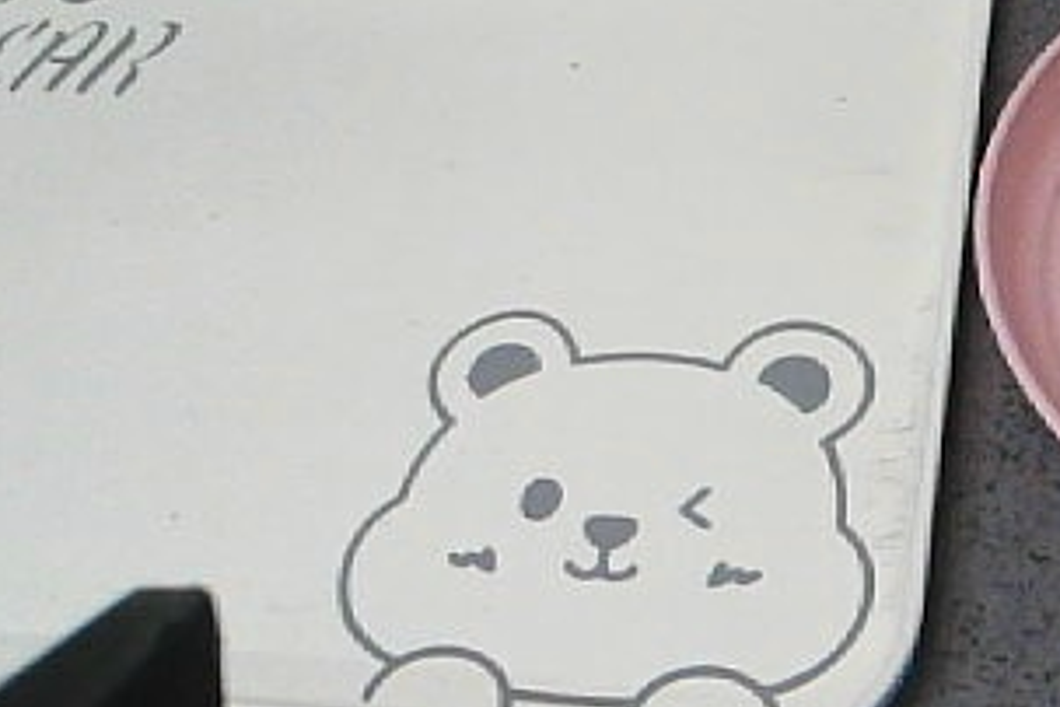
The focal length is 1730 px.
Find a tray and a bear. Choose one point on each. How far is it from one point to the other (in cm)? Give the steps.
Tray: at (432, 264), depth ≈ 43.0 cm
Bear: at (617, 533), depth ≈ 37.3 cm
Difference in the image plane ≈ 7.8 cm
Depth difference = 43.0 - 37.3 = 5.7 cm
Distance = √(difference in the image plane² + depth difference²) = √(7.8² + 5.7²) = 9.7 cm
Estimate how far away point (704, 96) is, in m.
0.45
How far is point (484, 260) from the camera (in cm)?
42.8
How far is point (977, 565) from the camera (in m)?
0.36
